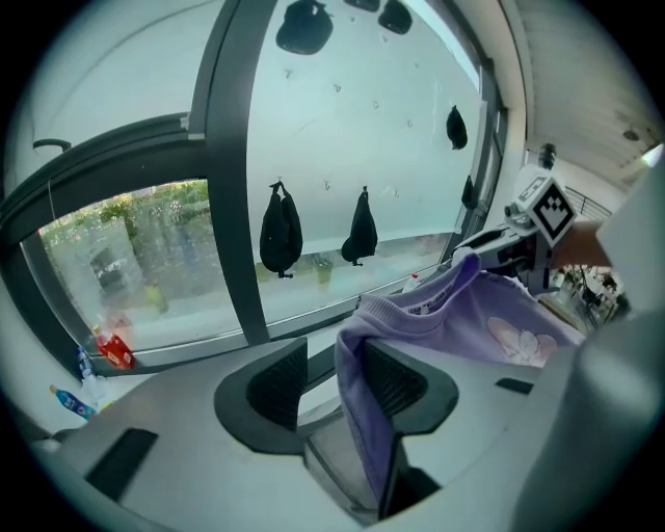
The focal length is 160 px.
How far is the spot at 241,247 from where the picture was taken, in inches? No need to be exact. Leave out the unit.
13
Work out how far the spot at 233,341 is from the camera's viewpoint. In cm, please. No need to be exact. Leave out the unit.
51
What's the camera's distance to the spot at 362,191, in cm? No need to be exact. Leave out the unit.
54
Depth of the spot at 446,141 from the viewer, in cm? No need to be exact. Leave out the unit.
64
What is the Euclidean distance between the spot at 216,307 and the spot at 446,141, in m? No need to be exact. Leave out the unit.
1.33
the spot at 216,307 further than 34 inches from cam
no
